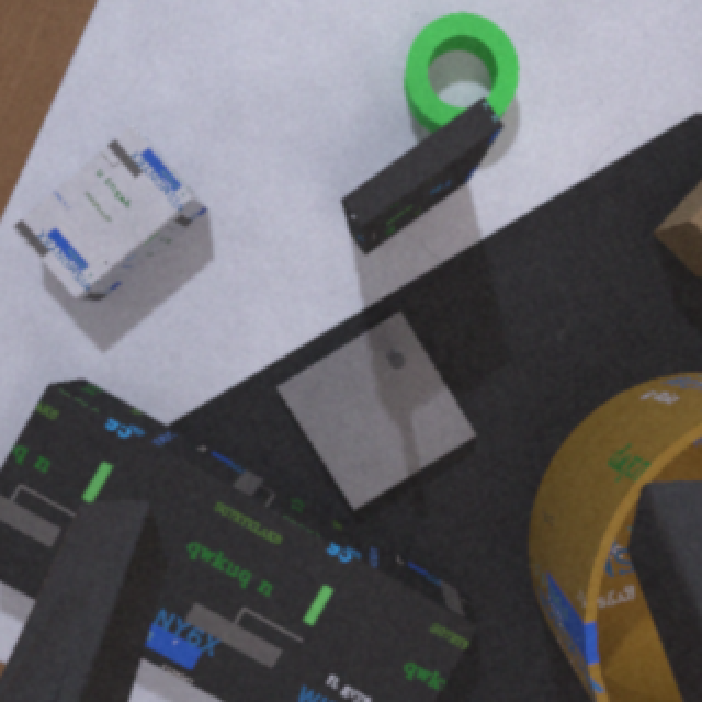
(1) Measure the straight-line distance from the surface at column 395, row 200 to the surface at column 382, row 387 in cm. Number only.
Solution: 11.3
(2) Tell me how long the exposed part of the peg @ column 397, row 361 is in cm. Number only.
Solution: 7.0
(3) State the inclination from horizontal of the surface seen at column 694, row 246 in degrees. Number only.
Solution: 90
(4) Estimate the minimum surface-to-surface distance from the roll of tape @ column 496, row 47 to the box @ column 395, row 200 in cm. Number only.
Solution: 1.0
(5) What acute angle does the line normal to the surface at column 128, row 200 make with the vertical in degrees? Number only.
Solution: 0
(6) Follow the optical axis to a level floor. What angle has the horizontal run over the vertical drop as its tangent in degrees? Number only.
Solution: 3
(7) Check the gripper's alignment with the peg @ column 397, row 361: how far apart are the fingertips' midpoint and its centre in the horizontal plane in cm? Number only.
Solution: 1.7
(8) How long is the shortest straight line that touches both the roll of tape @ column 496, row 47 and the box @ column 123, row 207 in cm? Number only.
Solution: 10.7
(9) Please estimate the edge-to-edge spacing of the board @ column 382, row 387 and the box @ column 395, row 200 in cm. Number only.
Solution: 3.1
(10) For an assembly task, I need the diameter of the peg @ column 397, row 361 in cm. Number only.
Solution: 0.6
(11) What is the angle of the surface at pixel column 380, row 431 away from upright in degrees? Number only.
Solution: 90
